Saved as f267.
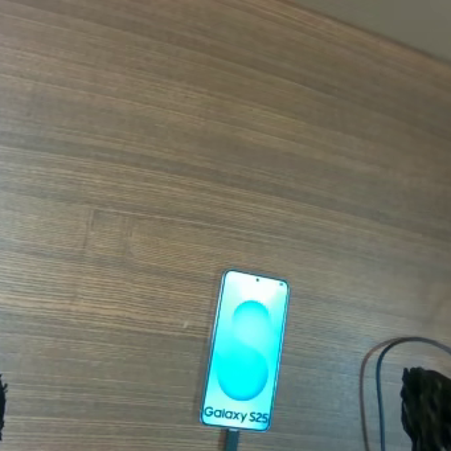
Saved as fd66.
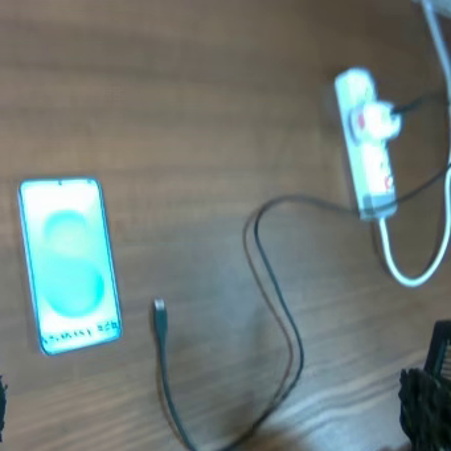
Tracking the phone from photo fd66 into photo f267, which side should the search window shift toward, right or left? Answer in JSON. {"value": "right"}
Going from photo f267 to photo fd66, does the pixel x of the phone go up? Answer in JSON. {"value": "no"}
